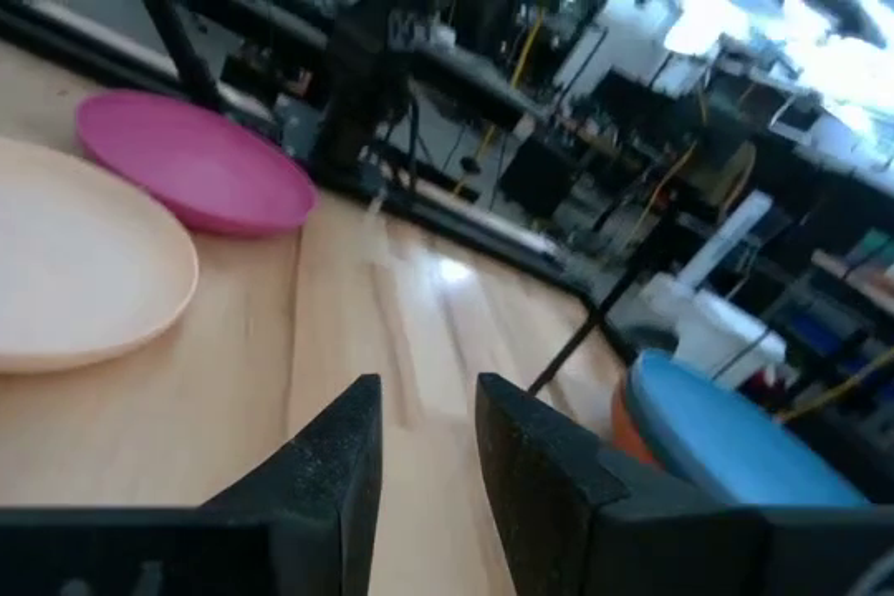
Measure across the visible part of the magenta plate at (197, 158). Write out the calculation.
True size ≈ 18.7 cm
Edges: (81, 101), (300, 224)
Size in the image = √((300 − 81)² + (224 − 101)²) = 251 px
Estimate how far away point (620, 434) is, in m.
0.317
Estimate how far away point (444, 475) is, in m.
0.315
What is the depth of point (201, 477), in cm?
23.5
